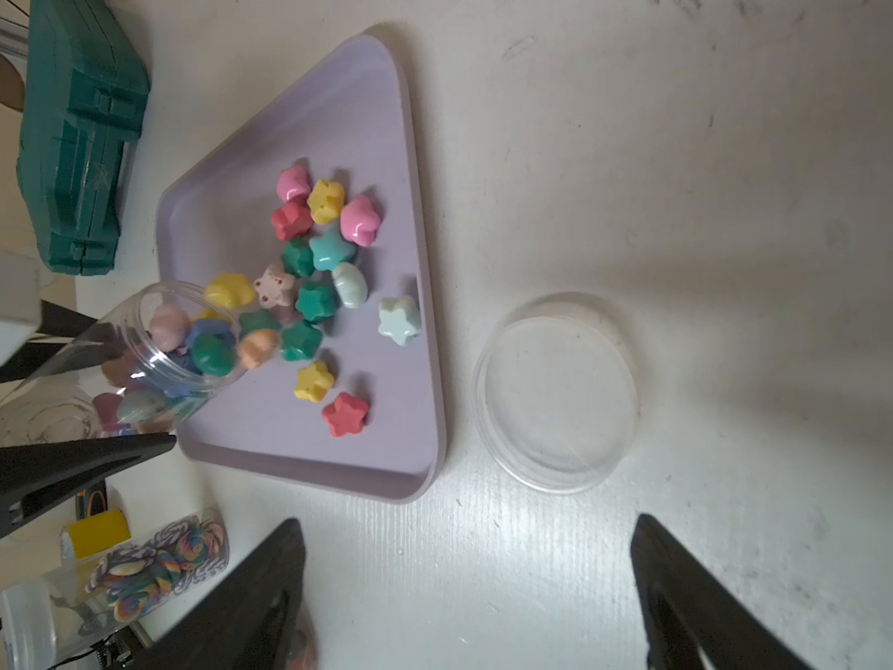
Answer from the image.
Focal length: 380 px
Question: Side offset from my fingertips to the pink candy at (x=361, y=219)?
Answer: 51 millimeters left

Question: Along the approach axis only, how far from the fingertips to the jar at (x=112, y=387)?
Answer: ~108 millimeters

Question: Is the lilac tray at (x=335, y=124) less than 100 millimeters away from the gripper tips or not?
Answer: nope

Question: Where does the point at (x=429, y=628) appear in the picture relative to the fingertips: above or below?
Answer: below

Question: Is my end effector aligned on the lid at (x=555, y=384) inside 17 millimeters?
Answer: nope

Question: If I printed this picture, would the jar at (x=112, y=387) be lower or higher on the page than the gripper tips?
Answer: higher

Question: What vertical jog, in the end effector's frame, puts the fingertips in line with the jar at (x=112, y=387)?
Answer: 33 millimeters down

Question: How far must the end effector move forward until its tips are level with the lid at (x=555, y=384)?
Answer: ~67 millimeters

